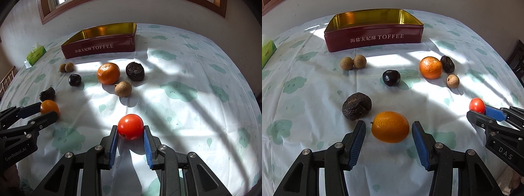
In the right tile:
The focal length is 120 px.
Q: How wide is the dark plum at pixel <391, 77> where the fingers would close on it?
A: approximately 27 mm
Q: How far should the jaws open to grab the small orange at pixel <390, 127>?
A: approximately 40 mm
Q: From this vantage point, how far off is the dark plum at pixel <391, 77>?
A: approximately 165 mm
